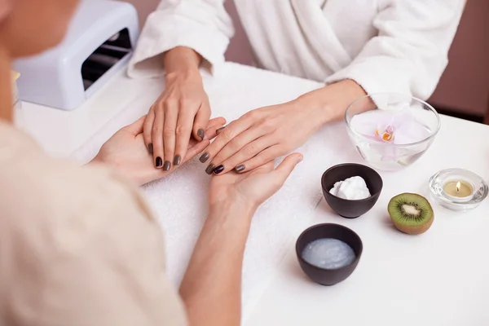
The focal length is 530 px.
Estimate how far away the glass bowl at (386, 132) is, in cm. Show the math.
Edge pixels: (346, 126), (440, 126)
Actual span: about 16.2 cm
Span in pixels = 440 - 346 = 94 px
Distance from the camera = focal length * actual span / span in pixels = 530 * 16.2 / 94 = 91.3 cm
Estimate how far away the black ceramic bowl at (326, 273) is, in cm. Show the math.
Edge pixels: (295, 250), (362, 250)
Actual span: about 8.9 cm
Span in pixels = 362 - 295 = 67 px
Distance from the camera = focal length * actual span / span in pixels = 530 * 8.9 / 67 = 70.4 cm
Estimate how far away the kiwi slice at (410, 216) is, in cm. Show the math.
Edge pixels: (388, 213), (434, 213)
Actual span: about 6.6 cm
Span in pixels = 434 - 388 = 46 px
Distance from the camera = focal length * actual span / span in pixels = 530 * 6.6 / 46 = 76.0 cm
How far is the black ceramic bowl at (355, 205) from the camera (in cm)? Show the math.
Edge pixels: (321, 185), (382, 185)
Actual span: about 9.3 cm
Span in pixels = 382 - 321 = 61 px
Distance from the camera = focal length * actual span / span in pixels = 530 * 9.3 / 61 = 80.8 cm
